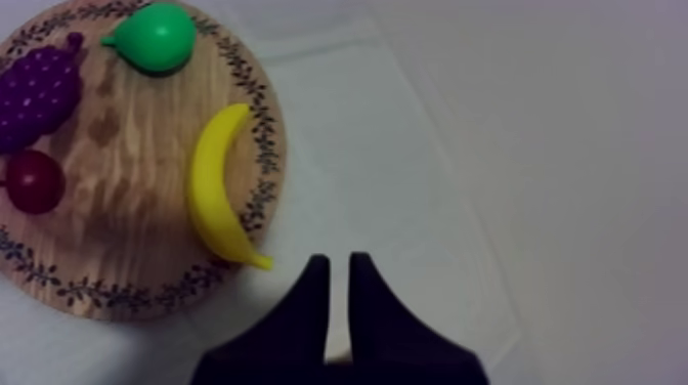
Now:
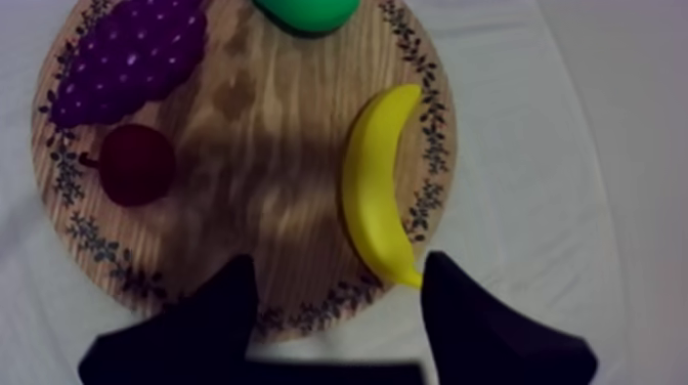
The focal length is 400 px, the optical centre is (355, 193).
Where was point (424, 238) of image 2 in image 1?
[262, 226]
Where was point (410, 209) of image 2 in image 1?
[247, 204]
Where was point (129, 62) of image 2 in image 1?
[24, 104]
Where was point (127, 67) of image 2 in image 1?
[23, 107]
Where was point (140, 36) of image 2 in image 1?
[31, 83]
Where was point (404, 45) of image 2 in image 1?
[237, 73]
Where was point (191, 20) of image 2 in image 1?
[67, 70]
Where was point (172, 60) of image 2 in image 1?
[54, 101]
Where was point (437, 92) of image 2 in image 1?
[267, 108]
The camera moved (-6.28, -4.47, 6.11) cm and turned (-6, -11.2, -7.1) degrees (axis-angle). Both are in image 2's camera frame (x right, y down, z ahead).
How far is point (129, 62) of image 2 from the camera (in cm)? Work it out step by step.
Match in image 1: (24, 104)
Lens distortion: too large to triangulate
Depth by eye: about 18.5 cm
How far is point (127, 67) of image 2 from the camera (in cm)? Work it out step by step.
Match in image 1: (23, 107)
Lens distortion: too large to triangulate
Depth by eye: about 18.5 cm
